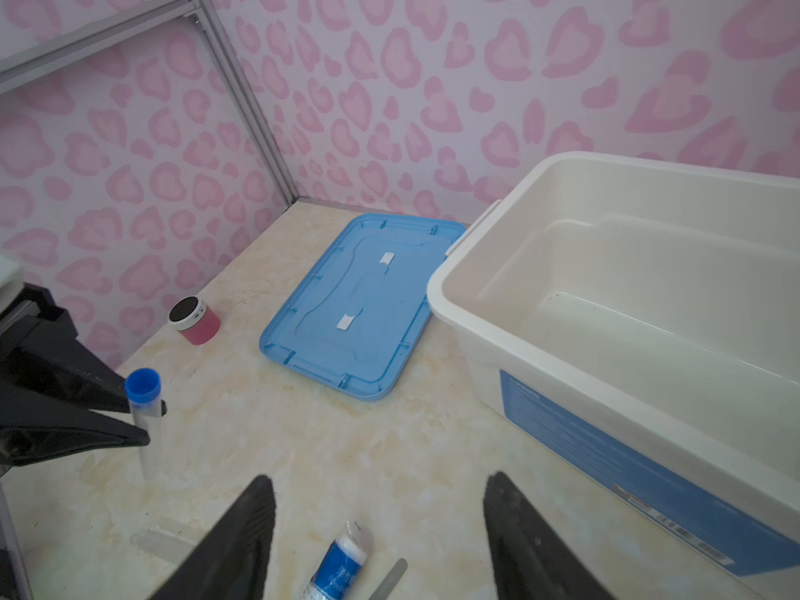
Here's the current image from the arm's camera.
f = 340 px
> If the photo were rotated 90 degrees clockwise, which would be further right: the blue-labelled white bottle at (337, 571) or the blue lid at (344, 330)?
The blue lid
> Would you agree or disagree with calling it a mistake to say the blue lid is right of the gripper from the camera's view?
Agree
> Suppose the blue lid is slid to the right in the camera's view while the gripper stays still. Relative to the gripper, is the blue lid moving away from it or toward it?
Toward it
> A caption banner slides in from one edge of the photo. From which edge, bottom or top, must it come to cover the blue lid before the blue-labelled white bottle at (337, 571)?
Top
